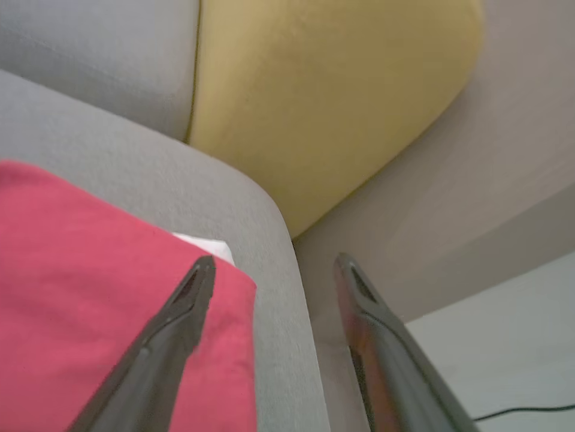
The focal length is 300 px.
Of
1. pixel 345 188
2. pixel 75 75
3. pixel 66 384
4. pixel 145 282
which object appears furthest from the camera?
pixel 345 188

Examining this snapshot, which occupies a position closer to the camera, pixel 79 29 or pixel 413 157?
pixel 79 29

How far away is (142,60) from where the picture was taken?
0.449 m

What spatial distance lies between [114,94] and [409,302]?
60.2 cm

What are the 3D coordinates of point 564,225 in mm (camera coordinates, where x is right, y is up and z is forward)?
(392, -14, 426)

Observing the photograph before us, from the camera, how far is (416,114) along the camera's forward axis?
0.454 metres

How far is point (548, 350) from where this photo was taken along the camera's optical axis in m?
0.492

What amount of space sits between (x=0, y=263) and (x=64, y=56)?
0.344 m

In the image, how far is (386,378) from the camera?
0.062 metres

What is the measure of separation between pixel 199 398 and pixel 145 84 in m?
0.430

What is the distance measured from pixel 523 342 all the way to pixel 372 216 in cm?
35.0

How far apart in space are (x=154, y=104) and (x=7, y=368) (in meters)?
0.406

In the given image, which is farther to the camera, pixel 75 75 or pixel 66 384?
pixel 75 75

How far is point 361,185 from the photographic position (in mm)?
573

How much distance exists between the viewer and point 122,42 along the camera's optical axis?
0.436 m

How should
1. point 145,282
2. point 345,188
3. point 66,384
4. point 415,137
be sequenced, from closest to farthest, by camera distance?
point 66,384 → point 145,282 → point 415,137 → point 345,188

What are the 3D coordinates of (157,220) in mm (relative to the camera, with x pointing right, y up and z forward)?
(-117, -4, 260)

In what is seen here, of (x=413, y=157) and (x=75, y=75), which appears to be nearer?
(x=75, y=75)

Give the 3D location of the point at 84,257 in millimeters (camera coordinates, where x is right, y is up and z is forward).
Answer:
(-120, -24, 165)

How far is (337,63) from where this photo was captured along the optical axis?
0.378 meters

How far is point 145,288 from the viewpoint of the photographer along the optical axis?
174 millimetres

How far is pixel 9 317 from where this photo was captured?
126 mm

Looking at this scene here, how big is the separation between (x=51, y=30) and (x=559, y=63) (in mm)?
643
